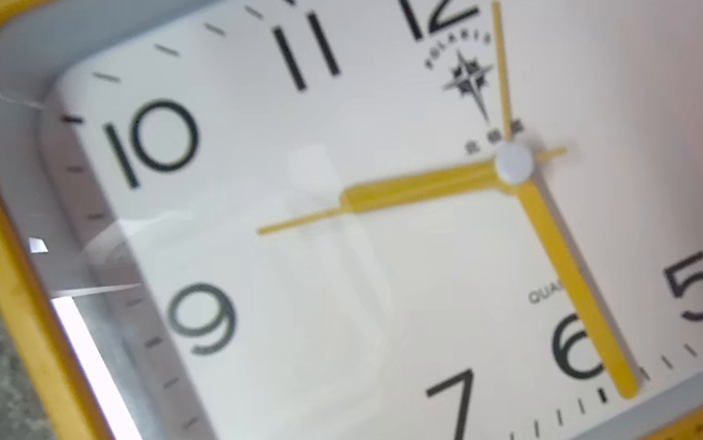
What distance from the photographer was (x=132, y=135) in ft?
0.333

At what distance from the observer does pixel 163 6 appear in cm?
10.2

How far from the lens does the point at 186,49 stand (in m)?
0.102

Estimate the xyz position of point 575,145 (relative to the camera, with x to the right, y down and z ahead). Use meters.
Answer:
(0.037, -0.012, 0.089)

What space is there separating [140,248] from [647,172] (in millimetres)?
82

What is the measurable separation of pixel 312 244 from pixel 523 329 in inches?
1.43

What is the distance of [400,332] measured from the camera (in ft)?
0.294

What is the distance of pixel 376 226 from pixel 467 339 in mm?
22

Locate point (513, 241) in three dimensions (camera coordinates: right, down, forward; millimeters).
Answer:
(27, 3, 88)

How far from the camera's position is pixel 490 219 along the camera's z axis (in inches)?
3.53

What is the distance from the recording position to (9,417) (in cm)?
13.1

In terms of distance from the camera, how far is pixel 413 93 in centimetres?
9.5

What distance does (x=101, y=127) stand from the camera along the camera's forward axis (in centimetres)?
10.2

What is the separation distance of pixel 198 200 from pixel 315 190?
1.8cm

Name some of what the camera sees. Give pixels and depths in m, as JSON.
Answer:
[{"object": "alarm", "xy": [469, 217], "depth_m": 0.090}]
